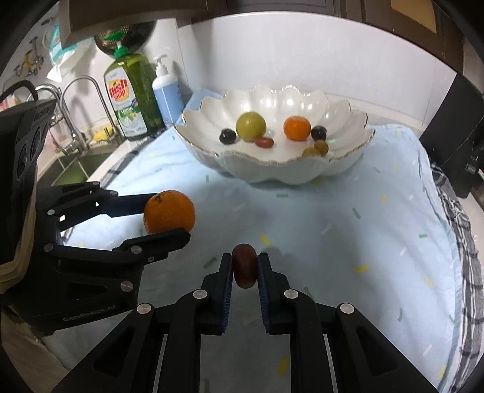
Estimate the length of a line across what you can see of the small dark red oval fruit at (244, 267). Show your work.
Physical span ≈ 3.1 cm
Opposite edges: (243, 243), (245, 288)
Apparent span = √((245 − 243)² + (288 − 243)²) = 45 px
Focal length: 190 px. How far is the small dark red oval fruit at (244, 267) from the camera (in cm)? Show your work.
Distance = focal length × physical span / apparent span = 190 × 3.1 / 45 = 13.1 cm
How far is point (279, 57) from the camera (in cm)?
28.3
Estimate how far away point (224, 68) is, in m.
0.33
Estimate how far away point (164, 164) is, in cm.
28.2
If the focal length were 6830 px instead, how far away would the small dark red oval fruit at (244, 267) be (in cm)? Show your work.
Distance = focal length × physical span / apparent span = 6830 × 3.1 / 45 = 470.5 cm
